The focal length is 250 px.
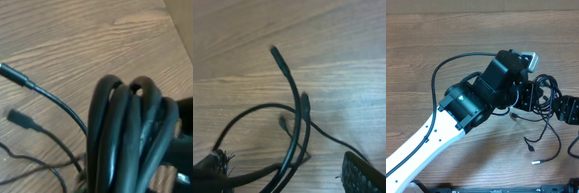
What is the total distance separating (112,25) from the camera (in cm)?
58.3

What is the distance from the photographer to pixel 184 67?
730 mm

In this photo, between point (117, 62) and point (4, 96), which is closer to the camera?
point (4, 96)

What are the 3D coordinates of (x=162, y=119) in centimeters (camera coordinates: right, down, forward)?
(2.3, 0.8, 8.5)

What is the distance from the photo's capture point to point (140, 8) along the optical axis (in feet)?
2.19

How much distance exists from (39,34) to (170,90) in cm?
37.3

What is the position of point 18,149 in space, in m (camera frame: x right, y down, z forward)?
(-0.119, 0.081, 0.382)

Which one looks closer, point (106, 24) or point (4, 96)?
point (4, 96)

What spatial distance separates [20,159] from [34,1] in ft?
0.93

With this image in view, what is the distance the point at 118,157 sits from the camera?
7.4cm

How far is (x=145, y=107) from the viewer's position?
86 millimetres

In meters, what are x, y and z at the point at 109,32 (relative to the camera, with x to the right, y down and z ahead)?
(0.029, -0.144, 0.570)

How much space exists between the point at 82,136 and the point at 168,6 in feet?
1.68

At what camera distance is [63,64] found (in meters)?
0.47

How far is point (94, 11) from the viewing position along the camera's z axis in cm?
55.8

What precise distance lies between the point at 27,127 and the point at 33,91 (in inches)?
2.43

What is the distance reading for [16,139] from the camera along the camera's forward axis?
1.262ft

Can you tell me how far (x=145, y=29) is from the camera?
0.66 m

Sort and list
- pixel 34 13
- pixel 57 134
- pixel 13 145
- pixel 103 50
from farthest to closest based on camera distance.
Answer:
pixel 103 50, pixel 34 13, pixel 57 134, pixel 13 145

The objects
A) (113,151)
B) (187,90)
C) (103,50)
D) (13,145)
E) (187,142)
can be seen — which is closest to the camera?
(113,151)

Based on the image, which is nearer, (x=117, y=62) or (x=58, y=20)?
(x=58, y=20)

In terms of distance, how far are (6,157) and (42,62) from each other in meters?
0.17

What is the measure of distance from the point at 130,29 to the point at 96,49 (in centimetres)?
13.6
